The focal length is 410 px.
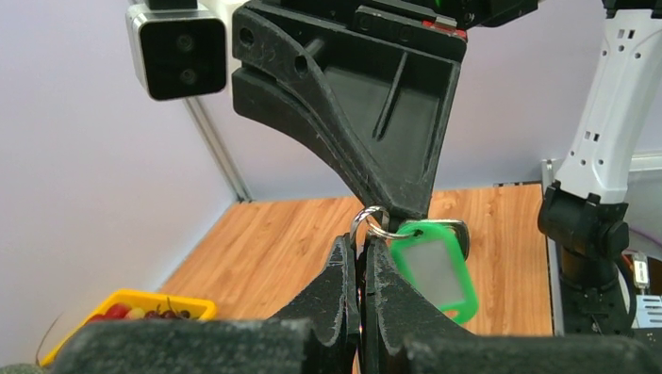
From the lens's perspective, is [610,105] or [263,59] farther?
[610,105]

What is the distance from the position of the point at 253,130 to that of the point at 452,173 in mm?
463

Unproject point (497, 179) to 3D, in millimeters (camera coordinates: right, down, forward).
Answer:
(344, -15, 816)

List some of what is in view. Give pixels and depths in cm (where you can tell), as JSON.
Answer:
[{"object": "green tag", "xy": [435, 271], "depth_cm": 12.3}, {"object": "keyring", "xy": [371, 220]}]

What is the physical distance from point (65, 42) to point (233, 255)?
473 millimetres

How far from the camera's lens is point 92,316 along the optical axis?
2.360 feet

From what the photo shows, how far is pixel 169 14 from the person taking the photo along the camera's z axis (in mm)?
200

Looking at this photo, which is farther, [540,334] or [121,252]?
[121,252]

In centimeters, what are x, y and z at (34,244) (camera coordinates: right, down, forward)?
(-45.8, 9.0, 66.6)

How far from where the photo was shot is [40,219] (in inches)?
26.63

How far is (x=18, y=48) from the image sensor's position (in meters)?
0.673

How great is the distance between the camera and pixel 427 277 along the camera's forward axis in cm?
12.4

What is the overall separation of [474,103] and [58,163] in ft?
2.390

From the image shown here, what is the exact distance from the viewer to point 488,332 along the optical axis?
0.502 meters

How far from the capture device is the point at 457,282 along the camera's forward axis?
12.2cm

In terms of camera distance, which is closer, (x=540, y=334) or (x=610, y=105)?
(x=610, y=105)

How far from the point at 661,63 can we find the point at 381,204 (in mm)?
407

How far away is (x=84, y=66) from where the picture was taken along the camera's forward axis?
2.490 ft
